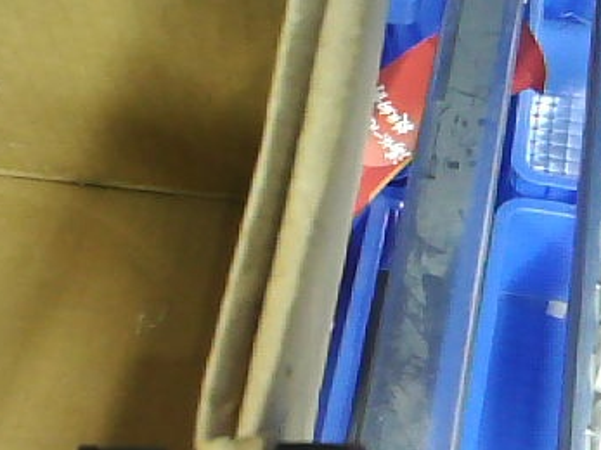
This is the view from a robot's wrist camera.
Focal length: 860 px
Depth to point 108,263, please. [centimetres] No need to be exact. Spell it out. Thirty-three centimetres
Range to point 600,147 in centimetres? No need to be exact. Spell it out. Forty-six centimetres
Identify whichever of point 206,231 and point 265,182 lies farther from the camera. Point 206,231
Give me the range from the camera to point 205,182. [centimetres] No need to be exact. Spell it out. Thirty-three centimetres
